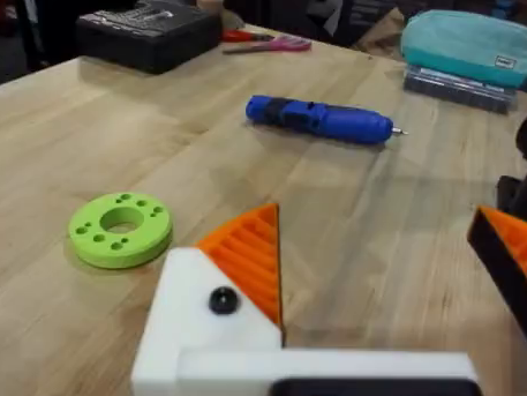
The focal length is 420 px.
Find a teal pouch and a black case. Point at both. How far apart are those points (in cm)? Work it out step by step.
Teal pouch: pixel (481, 47), depth ≈ 72.5 cm
Black case: pixel (150, 37), depth ≈ 67.1 cm
Offset across the image ≈ 55.5 cm
Depth offset = 72.5 − 67.1 = 5.4 cm
Total distance = √(offset across the image² + depth offset²) = √(55.5² + 5.4²) = 55.8 cm
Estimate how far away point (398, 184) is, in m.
0.527
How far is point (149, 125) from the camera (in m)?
0.569
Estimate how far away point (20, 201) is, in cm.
41.9
